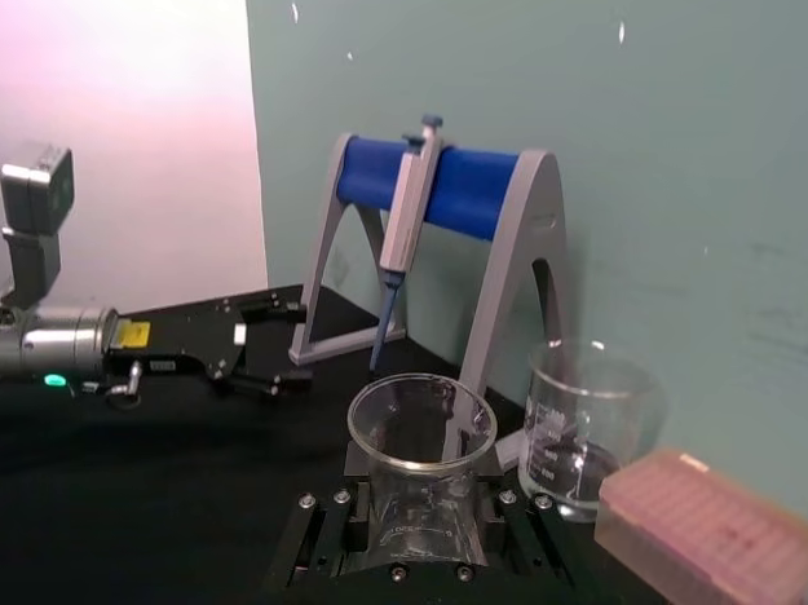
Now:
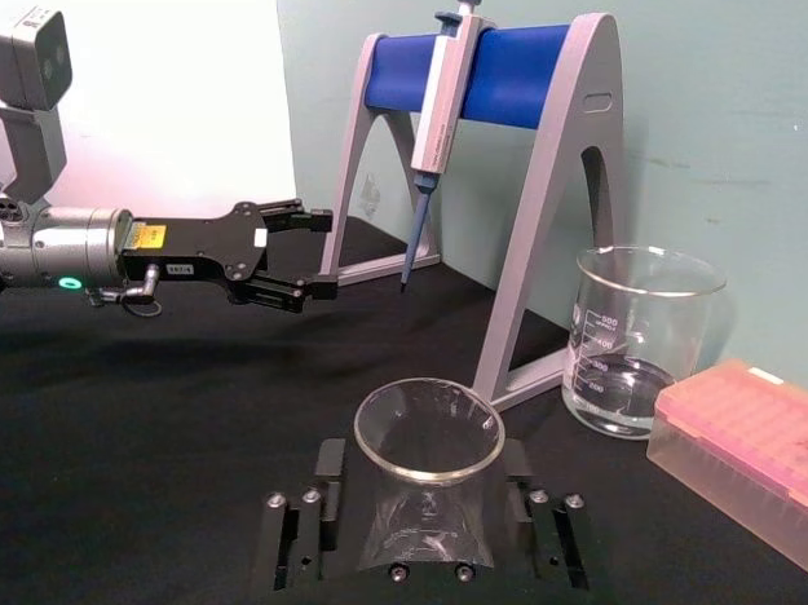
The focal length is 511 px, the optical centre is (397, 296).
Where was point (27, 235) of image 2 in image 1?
[18, 337]
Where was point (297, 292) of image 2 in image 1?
[275, 389]
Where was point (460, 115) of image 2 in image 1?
[424, 219]
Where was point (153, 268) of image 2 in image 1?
[137, 365]
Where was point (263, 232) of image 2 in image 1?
[242, 328]
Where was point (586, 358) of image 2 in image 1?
[538, 447]
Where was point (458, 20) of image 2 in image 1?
[422, 141]
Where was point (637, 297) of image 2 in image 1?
[581, 397]
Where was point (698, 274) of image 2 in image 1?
[634, 371]
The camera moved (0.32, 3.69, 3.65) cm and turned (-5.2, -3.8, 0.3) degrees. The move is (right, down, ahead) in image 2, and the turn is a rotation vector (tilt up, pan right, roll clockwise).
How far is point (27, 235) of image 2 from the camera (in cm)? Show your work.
Same point in image 1: (18, 337)
Lens distortion: small
Without the rotation = (18, 337) rotated by (5.2, 3.8, -0.3) degrees = (69, 292)
Parallax in y = 292 − 235 = 57 px
Pixels from centre = 292 − 296 = -4 px
Depth = (focal length × move down − pixels from centre × move ahead) ÷ parallax = (511 × 3.69 − (-4) × 3.65) ÷ 57 = (1885.59 − (-14.6)) ÷ 57 = 1900.19 ÷ 57 = 33.3 cm
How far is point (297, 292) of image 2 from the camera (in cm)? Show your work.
Same point in image 1: (275, 389)
Lens distortion: small
Without the rotation = (275, 389) rotated by (5.2, 3.8, -0.3) degrees = (312, 341)
Parallax in y = 341 − 292 = 49 px
Pixels from centre = 341 − 296 = 45 px
Depth = (focal length × move down − pixels from centre × move ahead) ÷ parallax = (511 × 3.69 − 45 × 3.65) ÷ 49 = (1885.59 − 164.25) ÷ 49 = 1721.34 ÷ 49 = 35.1 cm
